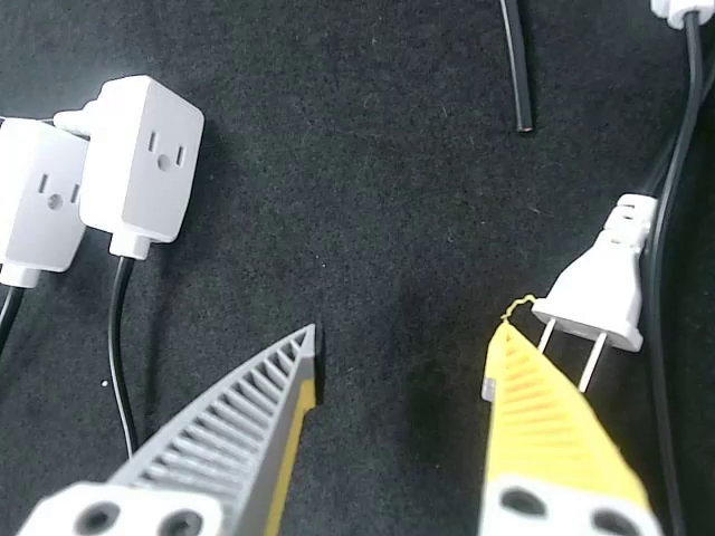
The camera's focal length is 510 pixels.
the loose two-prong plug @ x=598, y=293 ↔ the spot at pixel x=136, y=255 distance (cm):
13.6
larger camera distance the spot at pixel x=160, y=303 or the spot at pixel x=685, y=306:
spot at pixel x=160, y=303
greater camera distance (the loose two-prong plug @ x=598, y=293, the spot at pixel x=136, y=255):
spot at pixel x=136, y=255
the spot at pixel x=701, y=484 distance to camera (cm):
12.1
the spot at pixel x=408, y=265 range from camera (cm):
15.3
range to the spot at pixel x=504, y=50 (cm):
15.7
